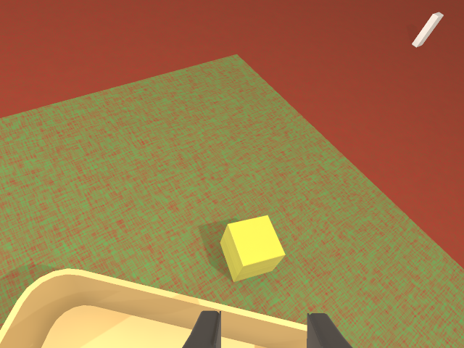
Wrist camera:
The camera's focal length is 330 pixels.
In this image, how far are the gripper's fingertips from the block? Answer in a sentence.

Right now, the block is 15.7 cm from the gripper tips.

Must the jaws be moved left so they line up with the spot at (189, 314)?

yep

What horizontal-and-vertical displacement aligns the gripper with the spot at (277, 147)? Answer in a sentence.

In the plane perpendicular to the gripper's axis, the tool must move to align with the spot at (277, 147) by 3.7 cm right and 10.4 cm up.

How far must you still advance to be level with the spot at (185, 230)? Answer in a sentence.

The axial distance from the jaws to the spot at (185, 230) is 20.1 cm.

How far must the arm move sideways so the gripper is aligned with the spot at (185, 230)? Answer in a sentence.

Relative to the jaws, the side-to-side position of the spot at (185, 230) is 7.5 cm left.

